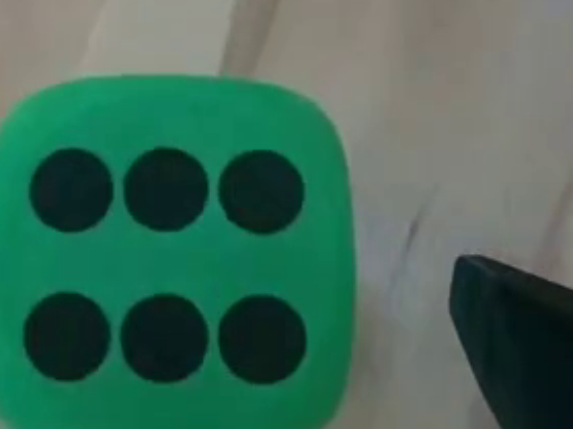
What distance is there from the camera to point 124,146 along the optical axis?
0.130m

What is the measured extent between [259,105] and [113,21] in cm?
9.9

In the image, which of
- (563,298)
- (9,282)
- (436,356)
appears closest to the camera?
(563,298)

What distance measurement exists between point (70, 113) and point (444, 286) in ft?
0.445

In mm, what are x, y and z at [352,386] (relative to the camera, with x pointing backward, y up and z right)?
(-214, -52, 19)

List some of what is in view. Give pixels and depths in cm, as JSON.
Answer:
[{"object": "green die", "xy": [165, 265], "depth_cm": 12.9}]

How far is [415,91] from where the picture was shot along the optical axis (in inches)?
8.85

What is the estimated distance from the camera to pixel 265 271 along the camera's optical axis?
133 mm

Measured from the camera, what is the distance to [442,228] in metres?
0.222

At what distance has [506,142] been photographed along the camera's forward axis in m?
0.228

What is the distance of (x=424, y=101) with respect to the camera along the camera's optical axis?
225 mm

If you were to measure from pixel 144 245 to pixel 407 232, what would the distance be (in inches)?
4.41

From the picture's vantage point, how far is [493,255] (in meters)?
0.224

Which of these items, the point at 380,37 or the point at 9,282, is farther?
the point at 380,37

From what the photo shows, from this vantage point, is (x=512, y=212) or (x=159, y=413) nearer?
(x=159, y=413)

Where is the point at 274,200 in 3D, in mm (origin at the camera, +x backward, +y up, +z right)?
(-134, 3, -3)

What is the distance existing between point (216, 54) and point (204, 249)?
104 mm

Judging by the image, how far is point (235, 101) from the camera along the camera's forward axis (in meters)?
0.136
